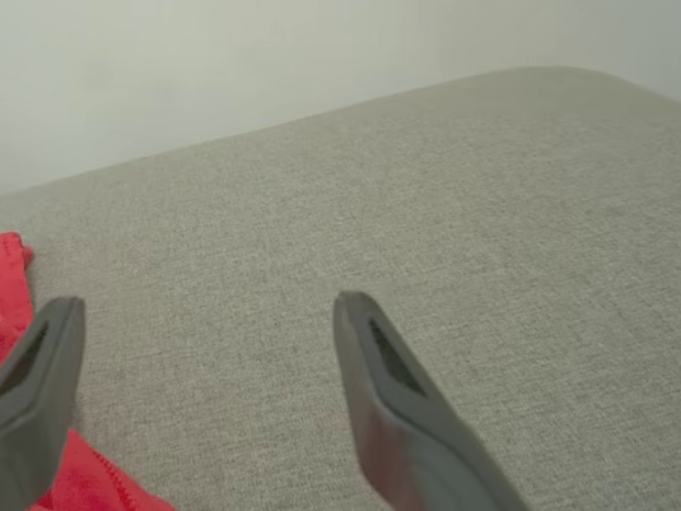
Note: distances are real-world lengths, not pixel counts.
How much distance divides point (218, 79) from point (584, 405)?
19.61 inches

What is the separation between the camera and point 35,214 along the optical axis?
14.80 inches

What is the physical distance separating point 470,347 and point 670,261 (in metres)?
0.094

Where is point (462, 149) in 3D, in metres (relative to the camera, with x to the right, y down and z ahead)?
(0.067, -0.059, 0.377)

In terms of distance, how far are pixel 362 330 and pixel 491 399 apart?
0.435ft

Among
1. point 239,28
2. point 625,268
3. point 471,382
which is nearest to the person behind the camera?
point 471,382

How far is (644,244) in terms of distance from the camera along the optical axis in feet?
0.935

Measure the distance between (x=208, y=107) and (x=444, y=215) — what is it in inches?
15.01

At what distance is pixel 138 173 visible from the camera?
414 millimetres

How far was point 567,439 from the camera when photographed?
0.207 meters

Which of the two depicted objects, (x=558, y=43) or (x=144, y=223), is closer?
(x=144, y=223)

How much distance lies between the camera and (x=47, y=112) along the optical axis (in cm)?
58.5

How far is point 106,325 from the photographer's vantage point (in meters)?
0.263

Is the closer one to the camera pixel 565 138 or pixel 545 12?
pixel 565 138

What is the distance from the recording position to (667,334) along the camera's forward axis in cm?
24.1

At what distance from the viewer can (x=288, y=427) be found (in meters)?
0.212

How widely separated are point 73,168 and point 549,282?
19.94 inches

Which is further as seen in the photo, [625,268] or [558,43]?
[558,43]

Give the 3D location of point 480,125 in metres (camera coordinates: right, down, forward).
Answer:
(0.083, -0.079, 0.408)

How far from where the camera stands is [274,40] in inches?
24.17

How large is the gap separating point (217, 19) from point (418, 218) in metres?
0.375

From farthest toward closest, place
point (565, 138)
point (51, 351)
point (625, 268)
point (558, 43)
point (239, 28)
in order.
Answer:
point (558, 43) → point (239, 28) → point (565, 138) → point (625, 268) → point (51, 351)

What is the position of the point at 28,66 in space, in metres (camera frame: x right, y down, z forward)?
(-0.292, -0.179, 0.563)
